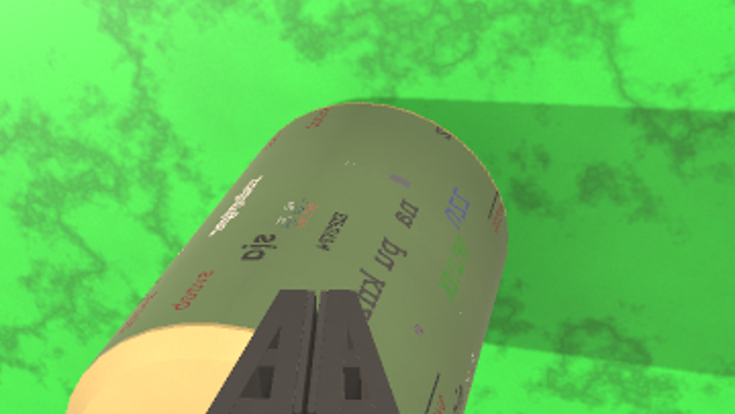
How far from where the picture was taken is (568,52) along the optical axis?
26.0cm

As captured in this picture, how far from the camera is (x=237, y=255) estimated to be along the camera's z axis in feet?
0.696

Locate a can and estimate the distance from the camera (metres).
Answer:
(315, 231), 0.219 metres

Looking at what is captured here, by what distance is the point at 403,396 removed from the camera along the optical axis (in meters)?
0.196

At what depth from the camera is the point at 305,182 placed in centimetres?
23.8

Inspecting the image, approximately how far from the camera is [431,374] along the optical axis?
208 millimetres

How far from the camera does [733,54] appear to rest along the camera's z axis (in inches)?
9.83

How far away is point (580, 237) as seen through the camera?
283mm
